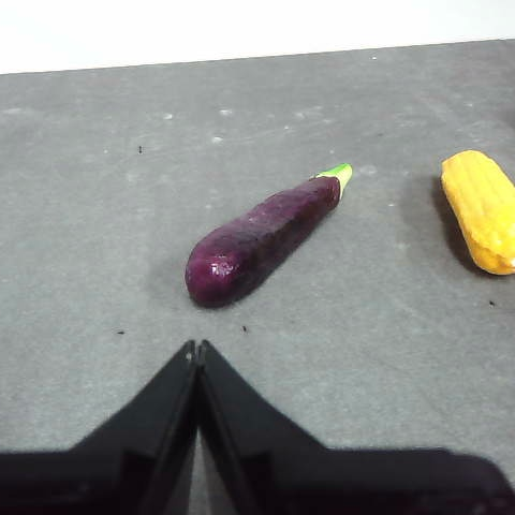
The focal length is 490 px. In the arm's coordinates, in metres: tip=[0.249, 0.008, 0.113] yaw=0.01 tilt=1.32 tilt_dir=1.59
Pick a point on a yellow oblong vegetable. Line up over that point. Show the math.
Yellow oblong vegetable: pixel (493, 211)
Going straight down, the gripper lands: below the picture
Offset right in the picture ≈ 0.177 m
Offset up in the picture ≈ 0.166 m
Picture right, in the arm's axes = (cos(yaw), sin(yaw)) = (cos(0.01), sin(0.01)) = (1.000, 0.010)
Picture up, in the arm's axes = (-sin(yaw), cos(yaw)) = (-0.010, 1.000)
Move = offset right · picture right + offset up · picture up = 0.177 · (1.000, 0.010) + 0.166 · (-0.010, 1.000) = (0.175, 0.168) m
Target = tip + move = (0.249, 0.008) + (0.175, 0.168) = (0.424, 0.176) m
Length of the move = √(0.175² + 0.168²) = 0.243 m
Lined up already (within 0.02 m)? 0.243 ≥ 0.02, so no
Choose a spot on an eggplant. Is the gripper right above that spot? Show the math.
Eggplant: pixel (235, 258)
Going straight down, the gripper lands: below the picture
Offset right in the picture ≈ 0.018 m
Offset up in the picture ≈ 0.130 m
Picture right, in the arm's axes = (cos(yaw), sin(yaw)) = (cos(0.01), sin(0.01)) = (1.000, 0.010)
Picture up, in the arm's axes = (-sin(yaw), cos(yaw)) = (-0.010, 1.000)
Move = offset right · picture right + offset up · picture up = 0.018 · (1.000, 0.010) + 0.130 · (-0.010, 1.000) = (0.017, 0.130) m
Target = tip + move = (0.249, 0.008) + (0.017, 0.130) = (0.266, 0.138) m
Length of the move = √(0.017² + 0.130²) = 0.131 m
Lined up (within 0.02 m)? 0.131 ≥ 0.02, so no
